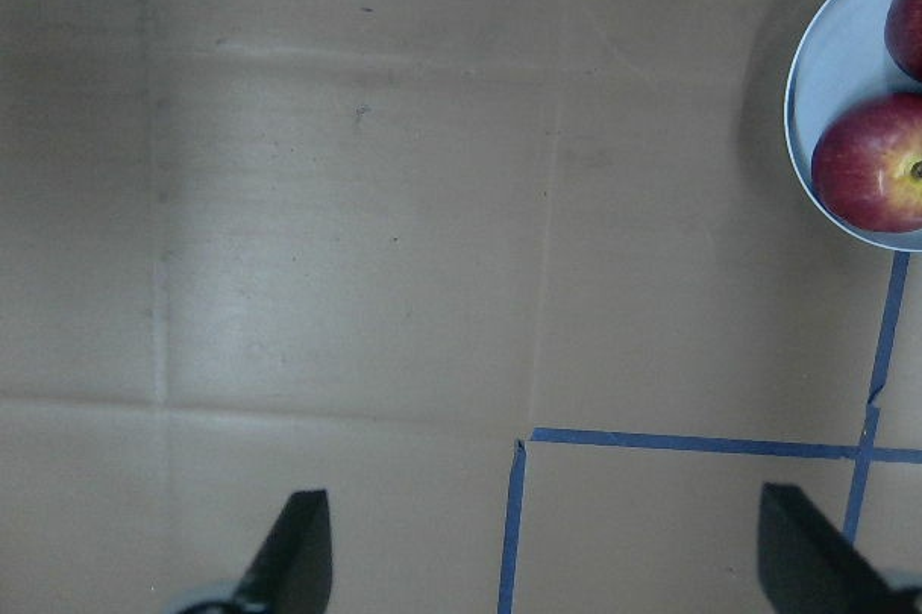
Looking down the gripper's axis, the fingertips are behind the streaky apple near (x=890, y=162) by 22.8 centimetres.
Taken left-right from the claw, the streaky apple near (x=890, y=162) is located 20.2 centimetres to the right.
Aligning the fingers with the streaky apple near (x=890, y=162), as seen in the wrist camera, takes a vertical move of 8.3 centimetres up.
